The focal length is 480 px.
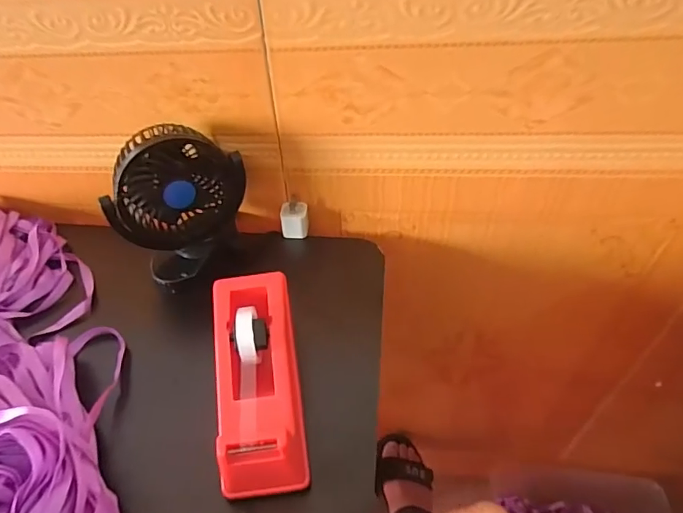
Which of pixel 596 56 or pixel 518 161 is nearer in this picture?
pixel 596 56

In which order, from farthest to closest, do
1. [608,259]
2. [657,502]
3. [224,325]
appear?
[657,502]
[608,259]
[224,325]

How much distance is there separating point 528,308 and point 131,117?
52.2 centimetres

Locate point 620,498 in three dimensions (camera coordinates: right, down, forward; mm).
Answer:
(509, 444, 918)

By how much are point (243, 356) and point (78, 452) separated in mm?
131

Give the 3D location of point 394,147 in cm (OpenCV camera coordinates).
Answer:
(4.9, -10.2, 44.9)

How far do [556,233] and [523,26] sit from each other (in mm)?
230

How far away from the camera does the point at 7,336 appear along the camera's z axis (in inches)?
16.43

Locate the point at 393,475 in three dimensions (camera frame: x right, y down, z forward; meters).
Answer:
(0.091, 0.387, 0.858)

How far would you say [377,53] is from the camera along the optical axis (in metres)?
0.39

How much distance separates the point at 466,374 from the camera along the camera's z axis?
0.74 meters

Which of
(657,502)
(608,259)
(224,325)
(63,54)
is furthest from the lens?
(657,502)

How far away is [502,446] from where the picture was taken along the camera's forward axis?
35.57 inches

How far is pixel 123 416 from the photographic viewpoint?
15.59 inches

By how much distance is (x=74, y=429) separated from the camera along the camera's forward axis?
336 millimetres

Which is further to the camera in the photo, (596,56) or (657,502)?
(657,502)

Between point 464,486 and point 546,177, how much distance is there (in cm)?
83.8

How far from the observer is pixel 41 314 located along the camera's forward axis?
0.45m

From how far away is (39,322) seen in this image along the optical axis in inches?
17.42

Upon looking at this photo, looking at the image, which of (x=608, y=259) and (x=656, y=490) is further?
(x=656, y=490)

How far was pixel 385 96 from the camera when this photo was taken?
414 mm

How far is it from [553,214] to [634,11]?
0.20m
